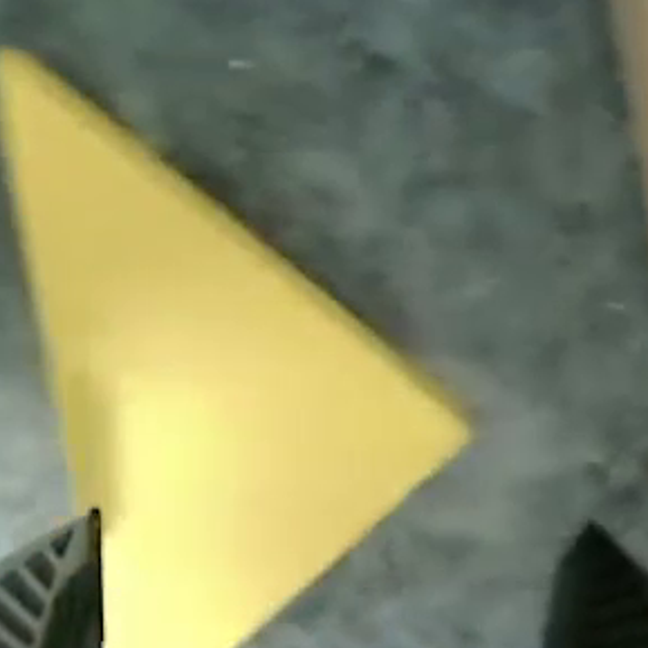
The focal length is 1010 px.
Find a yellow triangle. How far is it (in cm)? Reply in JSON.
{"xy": [245, 429], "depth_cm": 12.0}
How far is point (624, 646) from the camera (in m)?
0.098
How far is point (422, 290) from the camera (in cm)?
11.7
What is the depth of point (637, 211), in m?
0.114
